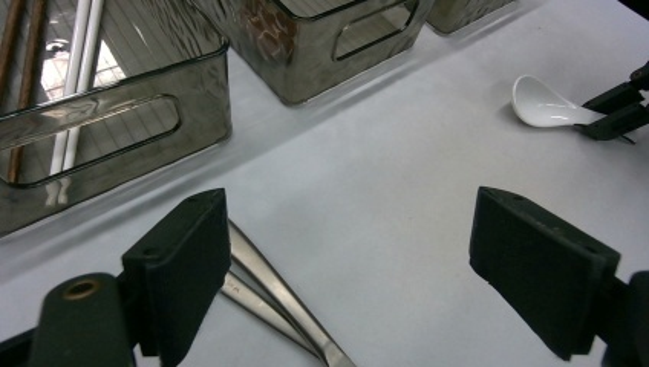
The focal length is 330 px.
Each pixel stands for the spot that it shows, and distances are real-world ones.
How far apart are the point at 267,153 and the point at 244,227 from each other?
56 mm

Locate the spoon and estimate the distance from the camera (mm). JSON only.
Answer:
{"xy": [547, 107], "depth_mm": 301}

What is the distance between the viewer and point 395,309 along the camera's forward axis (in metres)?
0.20

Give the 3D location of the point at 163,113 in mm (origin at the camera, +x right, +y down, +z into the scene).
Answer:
(-112, -49, 229)

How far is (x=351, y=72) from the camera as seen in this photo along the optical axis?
0.881 ft

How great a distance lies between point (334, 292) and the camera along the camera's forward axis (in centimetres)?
19.6

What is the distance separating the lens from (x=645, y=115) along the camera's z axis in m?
0.26

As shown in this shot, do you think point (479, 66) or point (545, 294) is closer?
point (545, 294)

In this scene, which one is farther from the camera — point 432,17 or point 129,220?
point 432,17

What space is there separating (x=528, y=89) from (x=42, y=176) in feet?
1.23

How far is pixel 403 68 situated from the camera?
0.972 feet

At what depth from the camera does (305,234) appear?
210 millimetres

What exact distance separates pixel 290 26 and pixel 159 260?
17.0cm

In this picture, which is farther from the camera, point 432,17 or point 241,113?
point 432,17

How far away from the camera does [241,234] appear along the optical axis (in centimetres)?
20.0

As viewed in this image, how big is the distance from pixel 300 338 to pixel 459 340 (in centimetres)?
9.5

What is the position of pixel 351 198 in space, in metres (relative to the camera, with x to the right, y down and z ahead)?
(0.018, 0.010, 0.227)

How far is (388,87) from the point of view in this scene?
28.2 centimetres
